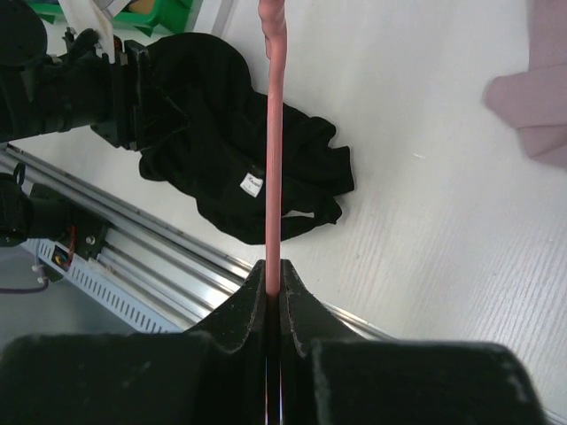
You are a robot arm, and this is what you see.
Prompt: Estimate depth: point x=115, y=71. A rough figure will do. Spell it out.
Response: twenty-nine centimetres

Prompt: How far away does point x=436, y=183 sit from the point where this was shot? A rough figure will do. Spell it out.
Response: thirty-three centimetres

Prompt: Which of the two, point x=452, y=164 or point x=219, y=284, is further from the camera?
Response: point x=219, y=284

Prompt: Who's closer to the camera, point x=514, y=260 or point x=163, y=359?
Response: point x=163, y=359

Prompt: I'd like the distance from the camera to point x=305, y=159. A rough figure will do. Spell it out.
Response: thirty-five centimetres

